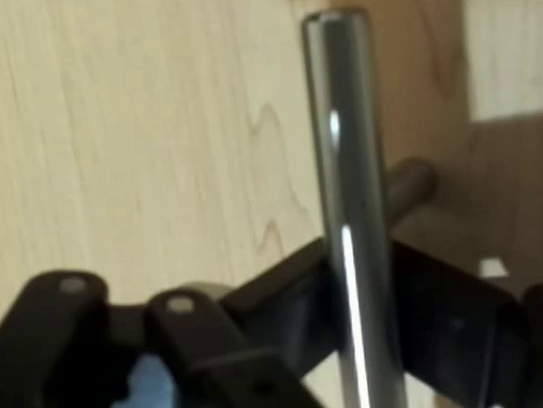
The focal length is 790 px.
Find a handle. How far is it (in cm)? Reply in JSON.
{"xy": [348, 150], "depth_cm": 13.5}
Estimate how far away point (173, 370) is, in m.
0.111
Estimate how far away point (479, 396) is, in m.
0.100
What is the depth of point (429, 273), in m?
0.135
